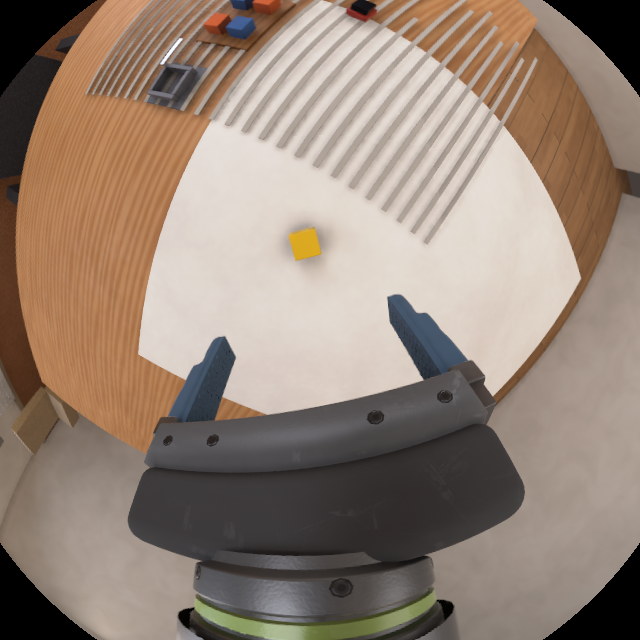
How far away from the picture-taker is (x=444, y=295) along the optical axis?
51.6 centimetres

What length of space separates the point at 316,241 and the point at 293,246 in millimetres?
42

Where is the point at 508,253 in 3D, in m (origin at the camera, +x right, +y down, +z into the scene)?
(0.498, -0.176, 0.464)

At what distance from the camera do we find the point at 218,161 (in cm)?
35.0

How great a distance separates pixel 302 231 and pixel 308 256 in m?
0.047

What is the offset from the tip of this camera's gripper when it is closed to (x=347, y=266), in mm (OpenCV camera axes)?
(66, -116, 319)

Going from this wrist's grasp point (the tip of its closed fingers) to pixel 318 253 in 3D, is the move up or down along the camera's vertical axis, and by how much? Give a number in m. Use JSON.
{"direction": "up", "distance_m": 0.127}

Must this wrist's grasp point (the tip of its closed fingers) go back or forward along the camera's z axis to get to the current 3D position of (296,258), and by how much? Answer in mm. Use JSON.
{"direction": "forward", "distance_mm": 265}

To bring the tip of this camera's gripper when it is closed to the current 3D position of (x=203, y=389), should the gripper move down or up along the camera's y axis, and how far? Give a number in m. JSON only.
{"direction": "down", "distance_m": 0.031}

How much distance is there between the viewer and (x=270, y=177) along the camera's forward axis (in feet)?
1.237

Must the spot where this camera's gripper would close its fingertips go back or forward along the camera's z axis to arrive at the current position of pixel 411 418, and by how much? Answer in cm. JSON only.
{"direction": "back", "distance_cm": 9.9}

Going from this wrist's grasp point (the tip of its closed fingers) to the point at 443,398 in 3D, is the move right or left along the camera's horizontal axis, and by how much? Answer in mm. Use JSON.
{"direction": "right", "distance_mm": 43}

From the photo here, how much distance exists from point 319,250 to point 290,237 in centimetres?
5.8

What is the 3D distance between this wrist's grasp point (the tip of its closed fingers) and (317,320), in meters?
0.377

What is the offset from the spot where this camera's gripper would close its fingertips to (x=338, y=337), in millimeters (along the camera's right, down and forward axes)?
(53, 36, 402)

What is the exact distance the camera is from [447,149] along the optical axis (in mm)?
346

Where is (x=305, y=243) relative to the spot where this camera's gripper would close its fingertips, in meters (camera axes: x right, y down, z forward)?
(-0.017, -0.143, 0.253)

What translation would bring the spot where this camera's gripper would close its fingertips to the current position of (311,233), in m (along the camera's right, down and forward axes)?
(-0.006, -0.160, 0.244)

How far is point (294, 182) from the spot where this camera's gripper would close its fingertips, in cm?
35.2

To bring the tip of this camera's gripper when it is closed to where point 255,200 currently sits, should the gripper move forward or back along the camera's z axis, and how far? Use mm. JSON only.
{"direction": "forward", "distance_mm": 242}
